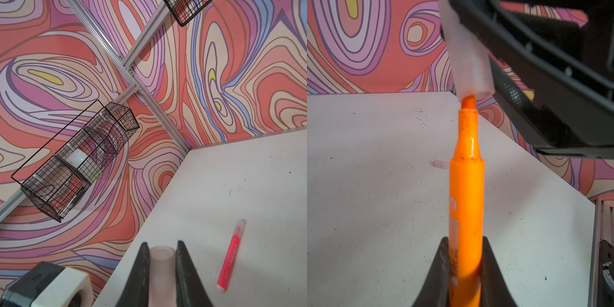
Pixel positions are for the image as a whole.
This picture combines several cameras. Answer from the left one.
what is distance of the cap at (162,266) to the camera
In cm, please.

7.4 centimetres.

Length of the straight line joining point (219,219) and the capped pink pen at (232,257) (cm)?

9.6 centimetres.

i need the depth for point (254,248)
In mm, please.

329 millimetres.

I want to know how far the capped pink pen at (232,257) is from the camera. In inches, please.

13.5 inches.

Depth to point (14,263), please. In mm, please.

520 millimetres.

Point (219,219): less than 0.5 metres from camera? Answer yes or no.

Yes.

